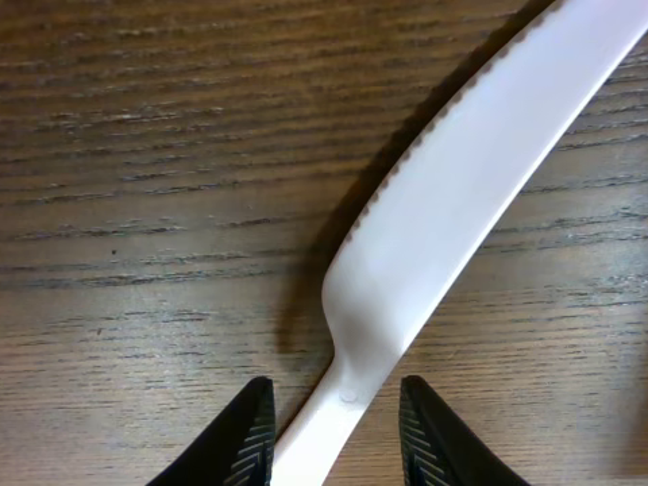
camera depth of the point at [417, 158]	7 centimetres
the point at [95, 89] compared to the point at [563, 340], nearer	the point at [95, 89]
the point at [280, 463] rearward offset from the point at [19, 114]	4 centimetres
line length the point at [417, 158] to the point at [56, 38]	6 centimetres
